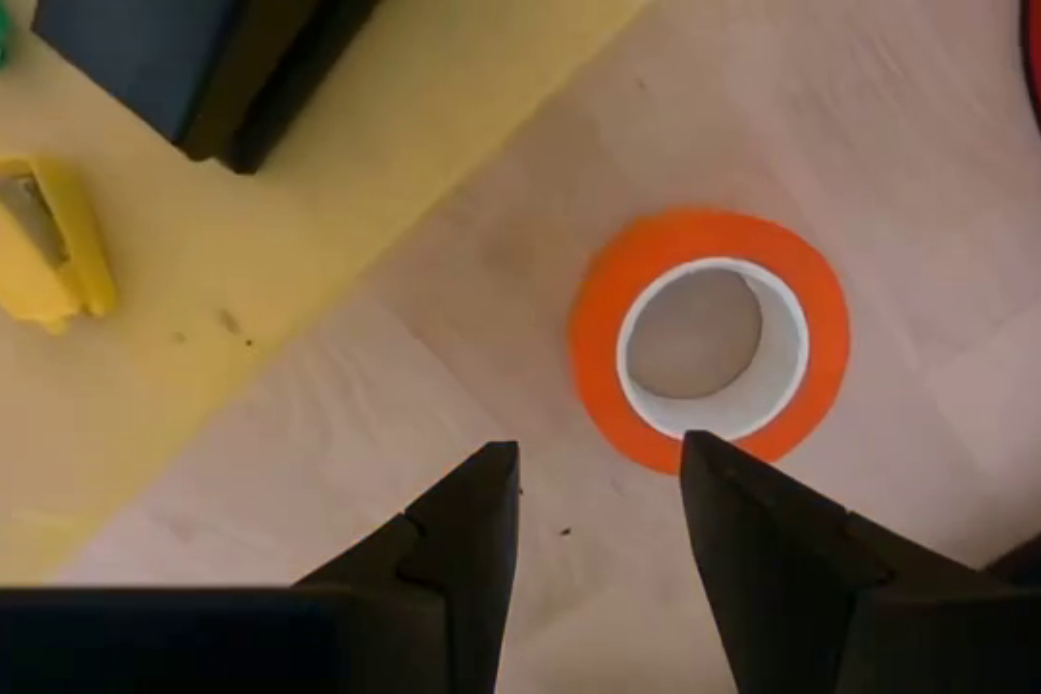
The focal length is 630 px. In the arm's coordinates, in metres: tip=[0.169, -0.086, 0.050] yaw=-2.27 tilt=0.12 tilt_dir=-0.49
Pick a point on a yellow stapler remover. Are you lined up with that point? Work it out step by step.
Yellow stapler remover: pixel (10, 214)
Spot straight below the gripper: (588, 396)
Offset right in the picture ≈ -0.123 m
Offset up in the picture ≈ 0.040 m
Picture right, in the arm's axes = (cos(yaw), sin(yaw)) = (cos(-2.27), sin(-2.27)) = (-0.644, -0.765)
Picture up, in the arm's axes = (-sin(yaw), cos(yaw)) = (0.765, -0.644)
Move = offset right × picture right + offset up × picture up = -0.123 × (-0.644, -0.765) + 0.040 × (0.765, -0.644) = (0.110, 0.068) m
Target = tip + move = (0.169, -0.086) + (0.110, 0.068) = (0.279, -0.018) m
Distance to move = √(0.110² + 0.068²) = 0.129 m
Lined up (within 0.02 m)? 0.129 ≥ 0.02, so no
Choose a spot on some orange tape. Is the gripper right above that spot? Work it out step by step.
Orange tape: pixel (679, 238)
Spot straight below the gripper: (588, 396)
Offset right in the picture ≈ 0.019 m
Offset up in the picture ≈ 0.035 m
Picture right, in the arm's axes = (cos(yaw), sin(yaw)) = (cos(-2.27), sin(-2.27)) = (-0.644, -0.765)
Picture up, in the arm's axes = (-sin(yaw), cos(yaw)) = (0.765, -0.644)
Move = offset right × picture right + offset up × picture up = 0.019 × (-0.644, -0.765) + 0.035 × (0.765, -0.644) = (0.015, -0.037) m
Target = tip + move = (0.169, -0.086) + (0.015, -0.037) = (0.184, -0.123) m
Distance to move = √(0.015² + (-0.037)²) = 0.040 m
Lined up (within 0.02 m)? 0.040 ≥ 0.02, so no
